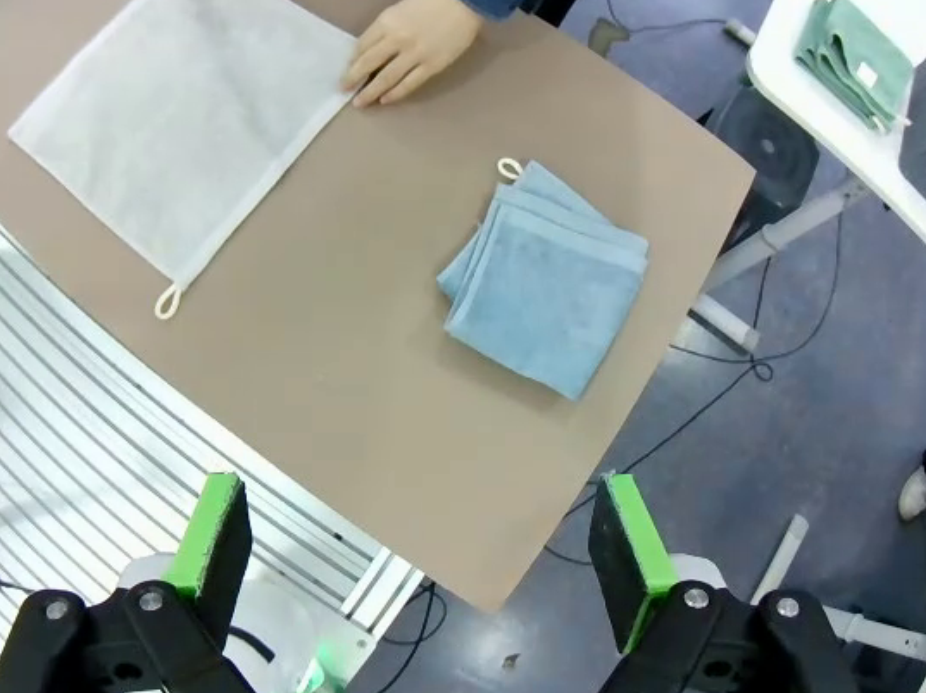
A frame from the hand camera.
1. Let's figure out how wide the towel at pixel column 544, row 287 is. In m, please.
approx. 0.175 m
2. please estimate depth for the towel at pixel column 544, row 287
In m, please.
approx. 0.610 m
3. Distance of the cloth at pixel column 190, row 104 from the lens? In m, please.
approx. 0.654 m
